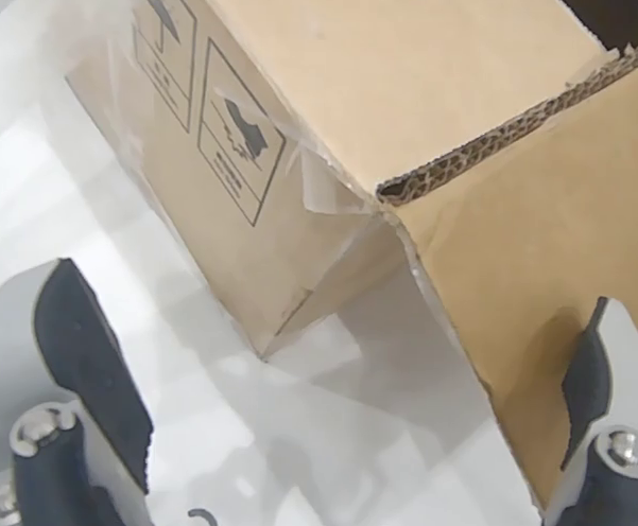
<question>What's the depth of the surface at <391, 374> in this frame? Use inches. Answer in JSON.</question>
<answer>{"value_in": 10.5}</answer>
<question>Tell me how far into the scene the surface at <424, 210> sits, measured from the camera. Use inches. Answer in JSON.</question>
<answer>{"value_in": 4.3}</answer>
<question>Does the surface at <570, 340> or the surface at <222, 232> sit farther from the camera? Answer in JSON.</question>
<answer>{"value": "surface at <222, 232>"}</answer>
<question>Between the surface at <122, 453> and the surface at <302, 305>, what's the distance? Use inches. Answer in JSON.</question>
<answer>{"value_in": 3.5}</answer>
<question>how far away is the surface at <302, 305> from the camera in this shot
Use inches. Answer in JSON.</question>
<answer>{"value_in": 6.9}</answer>
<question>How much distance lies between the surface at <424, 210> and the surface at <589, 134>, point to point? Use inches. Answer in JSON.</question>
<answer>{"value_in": 2.4}</answer>
